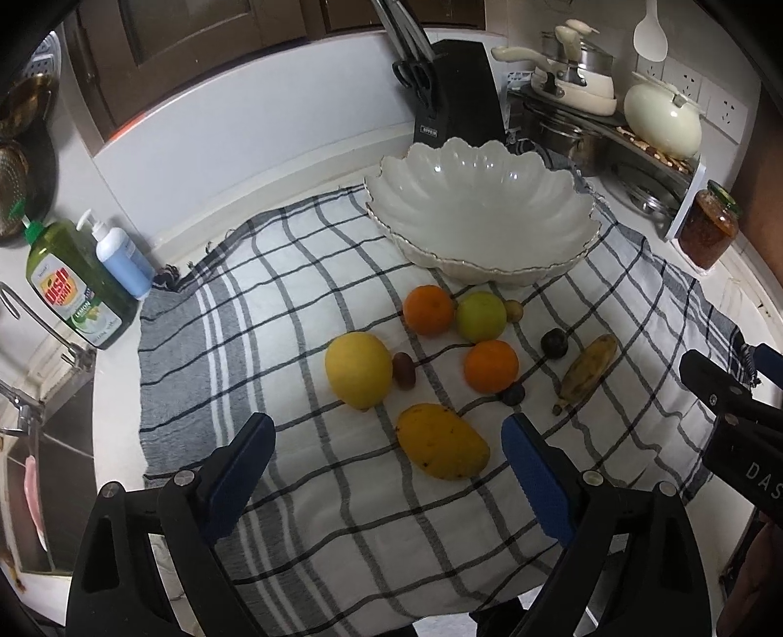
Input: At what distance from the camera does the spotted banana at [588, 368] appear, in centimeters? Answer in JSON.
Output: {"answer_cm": 22.6}
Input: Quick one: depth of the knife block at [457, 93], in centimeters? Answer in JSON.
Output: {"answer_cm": 33.4}
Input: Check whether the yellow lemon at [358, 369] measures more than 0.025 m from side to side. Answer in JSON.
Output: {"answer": true}
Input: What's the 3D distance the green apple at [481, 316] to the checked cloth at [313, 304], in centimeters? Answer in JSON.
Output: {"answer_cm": 18.1}
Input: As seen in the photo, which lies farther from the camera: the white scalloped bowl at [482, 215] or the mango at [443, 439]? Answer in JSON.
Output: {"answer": "white scalloped bowl"}
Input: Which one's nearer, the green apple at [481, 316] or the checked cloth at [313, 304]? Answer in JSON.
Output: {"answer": "green apple"}
